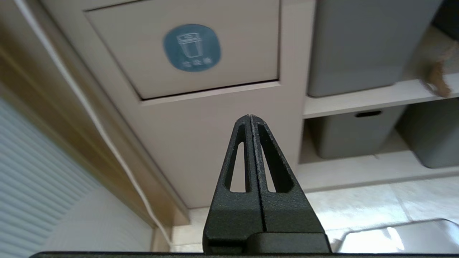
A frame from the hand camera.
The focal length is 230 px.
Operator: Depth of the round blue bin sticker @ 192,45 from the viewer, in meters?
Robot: 0.402 meters.
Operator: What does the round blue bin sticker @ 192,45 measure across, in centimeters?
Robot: 9.6 centimeters.
